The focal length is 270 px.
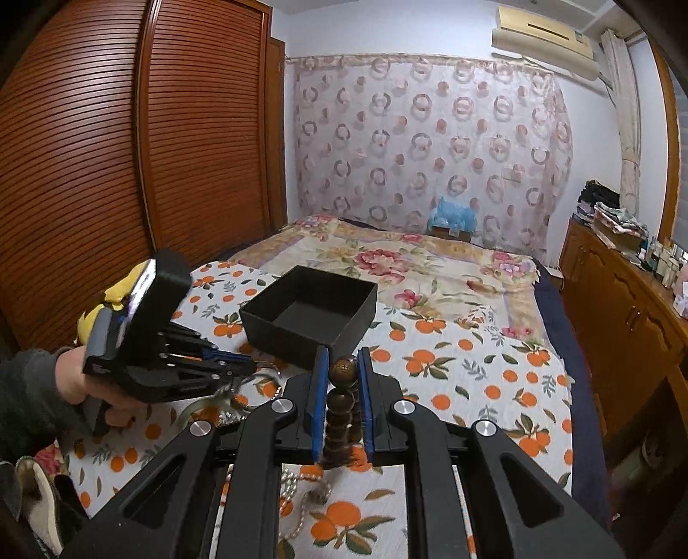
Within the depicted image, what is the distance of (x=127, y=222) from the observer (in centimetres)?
71.0

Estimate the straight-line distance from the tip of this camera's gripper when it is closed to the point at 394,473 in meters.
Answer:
0.144

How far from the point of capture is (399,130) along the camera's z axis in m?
1.759

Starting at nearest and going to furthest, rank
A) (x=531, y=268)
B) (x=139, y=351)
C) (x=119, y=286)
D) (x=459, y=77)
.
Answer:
(x=139, y=351)
(x=119, y=286)
(x=531, y=268)
(x=459, y=77)

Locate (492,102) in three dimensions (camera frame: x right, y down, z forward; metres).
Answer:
(1.101, -1.381, 1.345)

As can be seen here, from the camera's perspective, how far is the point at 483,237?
185.8cm

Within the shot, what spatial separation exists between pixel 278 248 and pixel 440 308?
750 mm

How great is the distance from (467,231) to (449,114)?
3.025 ft

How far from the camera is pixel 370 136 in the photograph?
1.863 meters

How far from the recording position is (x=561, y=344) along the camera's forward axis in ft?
2.190

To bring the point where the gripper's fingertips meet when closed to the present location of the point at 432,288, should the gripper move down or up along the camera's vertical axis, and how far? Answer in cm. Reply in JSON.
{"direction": "up", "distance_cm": 4.3}

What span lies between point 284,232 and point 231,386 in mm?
1227

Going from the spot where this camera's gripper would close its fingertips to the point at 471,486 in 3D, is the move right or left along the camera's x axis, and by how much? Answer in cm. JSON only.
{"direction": "right", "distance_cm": 3.5}

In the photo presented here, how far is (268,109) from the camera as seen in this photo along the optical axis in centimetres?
114.5

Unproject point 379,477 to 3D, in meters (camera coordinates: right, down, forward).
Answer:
(0.031, 0.162, 0.185)

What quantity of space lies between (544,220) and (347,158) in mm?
1683

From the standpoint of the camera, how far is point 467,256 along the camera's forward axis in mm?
1226

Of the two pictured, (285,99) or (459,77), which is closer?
(459,77)

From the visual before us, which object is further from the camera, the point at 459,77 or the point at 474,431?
the point at 459,77

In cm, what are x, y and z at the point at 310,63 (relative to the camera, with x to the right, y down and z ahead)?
(-28.3, -197.5, 166.7)

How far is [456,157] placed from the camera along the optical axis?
170.2 cm

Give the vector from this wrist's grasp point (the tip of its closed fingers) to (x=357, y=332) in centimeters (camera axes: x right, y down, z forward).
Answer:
(1.6, 1.4, 18.1)

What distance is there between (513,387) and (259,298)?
33.5 centimetres

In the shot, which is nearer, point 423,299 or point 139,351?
point 139,351

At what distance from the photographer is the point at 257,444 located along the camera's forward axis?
0.061 meters

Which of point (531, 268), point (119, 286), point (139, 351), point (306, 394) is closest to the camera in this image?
point (306, 394)

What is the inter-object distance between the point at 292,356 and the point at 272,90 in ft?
7.361
